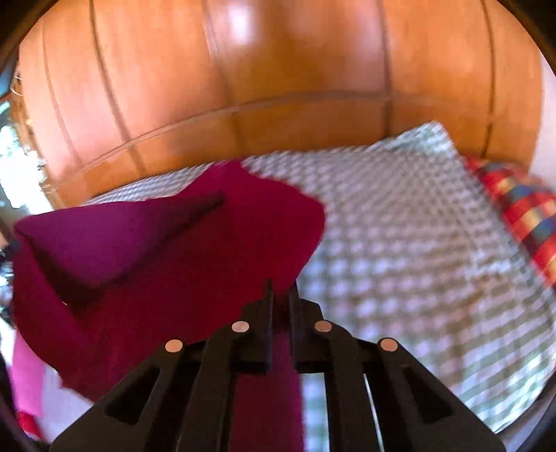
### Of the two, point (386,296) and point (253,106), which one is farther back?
Point (253,106).

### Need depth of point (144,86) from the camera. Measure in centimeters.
42.6 centimetres.

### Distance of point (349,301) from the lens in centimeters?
20.0 centimetres.

